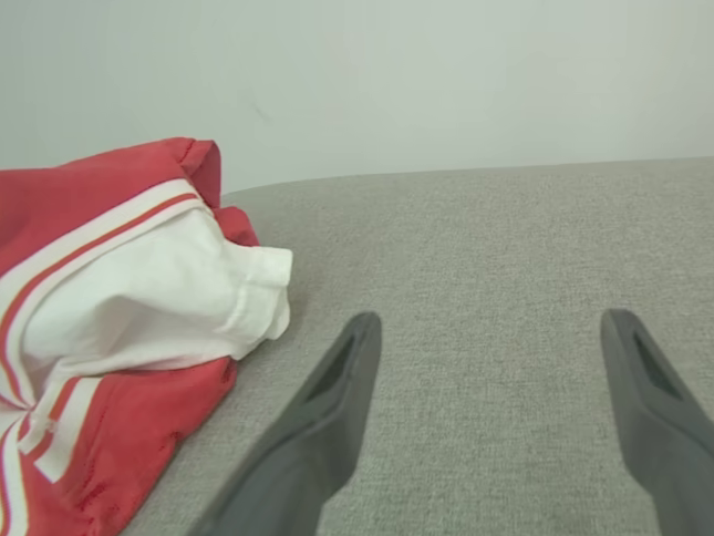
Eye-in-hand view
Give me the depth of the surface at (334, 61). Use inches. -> approx. 23.6 in
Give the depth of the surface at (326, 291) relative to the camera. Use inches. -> approx. 12.3 in
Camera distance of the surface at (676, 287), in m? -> approx. 0.237 m
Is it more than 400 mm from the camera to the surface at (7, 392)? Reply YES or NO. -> NO
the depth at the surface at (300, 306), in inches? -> approx. 12.1 in
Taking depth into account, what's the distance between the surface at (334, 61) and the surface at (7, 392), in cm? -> approx. 45.2 cm
